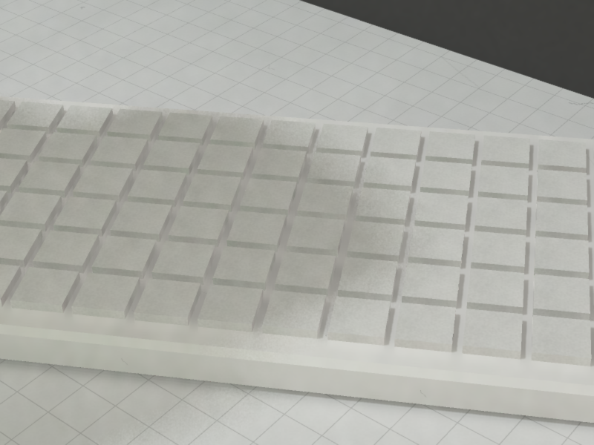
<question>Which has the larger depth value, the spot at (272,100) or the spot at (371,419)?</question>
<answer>spot at (272,100)</answer>
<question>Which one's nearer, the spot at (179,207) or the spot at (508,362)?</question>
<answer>spot at (508,362)</answer>
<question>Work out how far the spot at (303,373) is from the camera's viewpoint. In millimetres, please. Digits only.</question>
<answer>339</answer>
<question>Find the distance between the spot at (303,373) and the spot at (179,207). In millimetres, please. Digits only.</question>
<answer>85</answer>
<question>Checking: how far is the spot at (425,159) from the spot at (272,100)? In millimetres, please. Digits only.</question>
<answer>89</answer>
